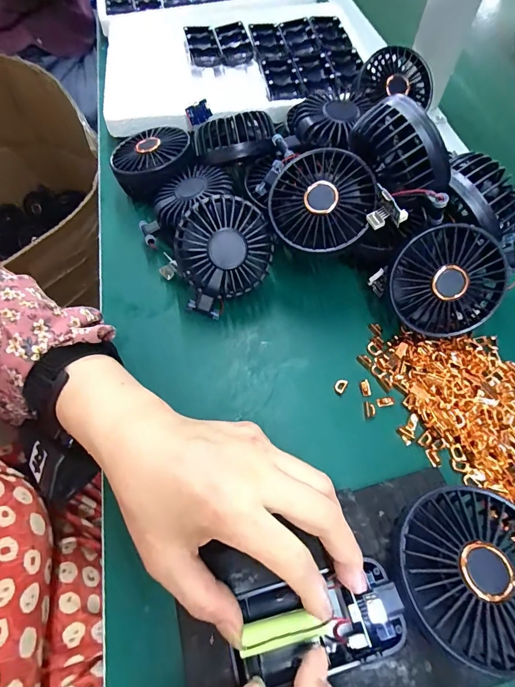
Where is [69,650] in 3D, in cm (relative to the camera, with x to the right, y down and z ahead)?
(-12.8, 20.7, 26.1)

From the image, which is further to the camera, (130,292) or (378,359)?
(130,292)

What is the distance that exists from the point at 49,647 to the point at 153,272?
0.981 feet

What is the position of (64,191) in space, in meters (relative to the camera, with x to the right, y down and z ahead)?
(-0.593, -0.467, 1.128)

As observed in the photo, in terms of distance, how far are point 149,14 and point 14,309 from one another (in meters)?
0.735

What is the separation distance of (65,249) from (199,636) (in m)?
0.496

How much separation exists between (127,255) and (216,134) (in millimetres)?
155

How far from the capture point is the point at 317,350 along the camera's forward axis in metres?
0.340

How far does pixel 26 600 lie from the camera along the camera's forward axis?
0.723 feet

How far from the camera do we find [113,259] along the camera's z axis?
15.25 inches

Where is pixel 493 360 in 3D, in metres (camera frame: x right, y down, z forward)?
(0.196, 0.013, 0.333)

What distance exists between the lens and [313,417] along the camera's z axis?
311 millimetres

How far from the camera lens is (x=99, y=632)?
28.0cm

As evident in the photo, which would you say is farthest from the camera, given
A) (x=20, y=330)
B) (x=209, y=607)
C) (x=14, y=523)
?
(x=20, y=330)

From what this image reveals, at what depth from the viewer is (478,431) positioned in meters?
0.300

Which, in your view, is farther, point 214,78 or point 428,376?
point 214,78

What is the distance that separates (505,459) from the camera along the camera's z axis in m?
0.293

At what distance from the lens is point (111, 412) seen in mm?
226

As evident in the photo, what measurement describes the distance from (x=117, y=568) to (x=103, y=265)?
26.8 centimetres

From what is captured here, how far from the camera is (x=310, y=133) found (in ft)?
1.169

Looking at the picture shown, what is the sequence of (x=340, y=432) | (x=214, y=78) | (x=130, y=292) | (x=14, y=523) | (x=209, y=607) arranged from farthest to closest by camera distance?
(x=214, y=78) → (x=130, y=292) → (x=340, y=432) → (x=14, y=523) → (x=209, y=607)

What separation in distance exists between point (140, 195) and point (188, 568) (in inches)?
14.27

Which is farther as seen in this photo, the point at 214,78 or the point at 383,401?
the point at 214,78
